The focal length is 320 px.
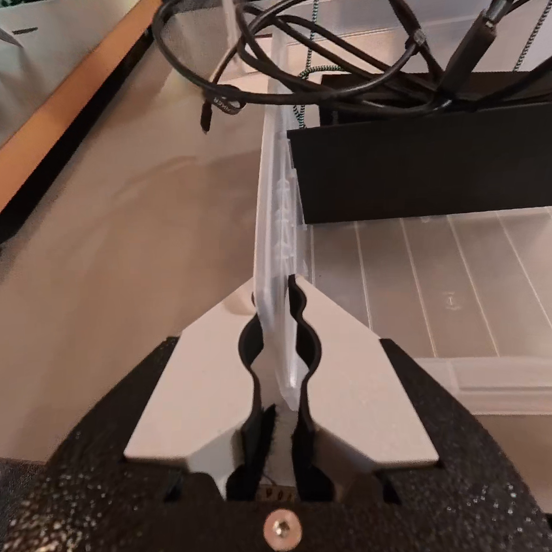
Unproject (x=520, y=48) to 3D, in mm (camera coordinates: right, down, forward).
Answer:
(187, -170, 262)

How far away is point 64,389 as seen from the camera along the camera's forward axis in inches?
8.08

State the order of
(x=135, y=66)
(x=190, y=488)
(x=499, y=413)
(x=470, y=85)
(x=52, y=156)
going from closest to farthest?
1. (x=190, y=488)
2. (x=499, y=413)
3. (x=470, y=85)
4. (x=52, y=156)
5. (x=135, y=66)

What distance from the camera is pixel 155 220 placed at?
0.299 m

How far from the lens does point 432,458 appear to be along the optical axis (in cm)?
6.0

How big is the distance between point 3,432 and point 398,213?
1.002 ft

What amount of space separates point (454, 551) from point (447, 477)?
0.049ft

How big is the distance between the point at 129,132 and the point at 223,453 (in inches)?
17.02

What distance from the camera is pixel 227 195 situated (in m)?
0.305

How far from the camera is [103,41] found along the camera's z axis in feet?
1.524

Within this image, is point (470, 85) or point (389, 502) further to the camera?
point (470, 85)

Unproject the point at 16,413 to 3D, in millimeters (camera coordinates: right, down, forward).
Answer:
(-168, 91, 199)

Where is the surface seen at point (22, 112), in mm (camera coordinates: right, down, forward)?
(-263, -165, 356)

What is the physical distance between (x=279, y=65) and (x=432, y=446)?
0.265 metres

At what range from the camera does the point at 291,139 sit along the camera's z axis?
0.648ft

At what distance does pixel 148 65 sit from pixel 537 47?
494mm

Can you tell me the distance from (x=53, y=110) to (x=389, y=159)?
370mm

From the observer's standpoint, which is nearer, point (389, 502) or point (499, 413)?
point (389, 502)

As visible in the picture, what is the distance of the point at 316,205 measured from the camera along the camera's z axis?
23.9 cm

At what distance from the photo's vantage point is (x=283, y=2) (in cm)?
22.2

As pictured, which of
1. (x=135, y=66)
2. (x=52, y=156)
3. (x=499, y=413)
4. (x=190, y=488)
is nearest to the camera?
(x=190, y=488)

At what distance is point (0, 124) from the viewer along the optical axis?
1.137 feet
